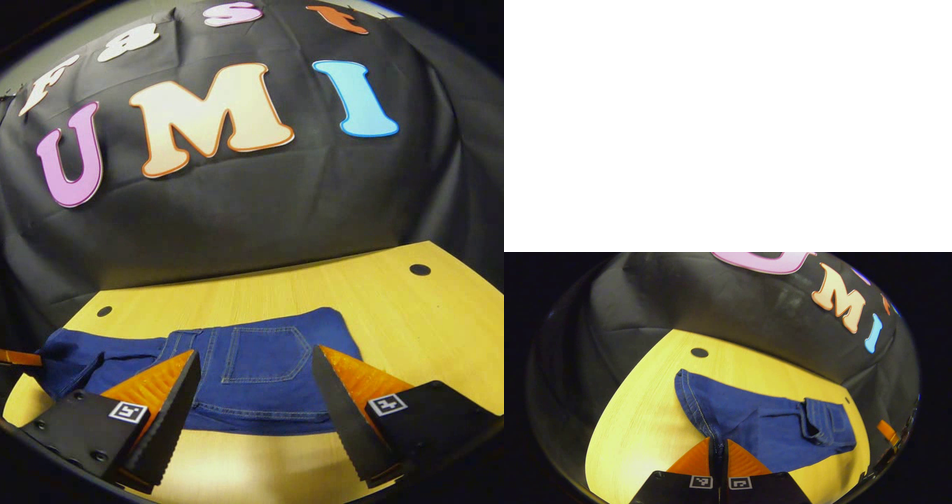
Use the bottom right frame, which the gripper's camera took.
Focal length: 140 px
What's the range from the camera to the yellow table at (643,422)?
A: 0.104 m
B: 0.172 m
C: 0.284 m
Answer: B
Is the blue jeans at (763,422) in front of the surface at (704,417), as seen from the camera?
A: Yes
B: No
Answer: B
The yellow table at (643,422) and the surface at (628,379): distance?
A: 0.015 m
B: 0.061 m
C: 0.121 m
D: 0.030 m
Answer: C
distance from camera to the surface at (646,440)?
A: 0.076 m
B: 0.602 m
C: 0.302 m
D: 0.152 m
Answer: D
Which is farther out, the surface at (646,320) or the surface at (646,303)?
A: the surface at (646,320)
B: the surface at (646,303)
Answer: A
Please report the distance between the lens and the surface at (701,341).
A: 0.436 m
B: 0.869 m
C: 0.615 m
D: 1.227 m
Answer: A
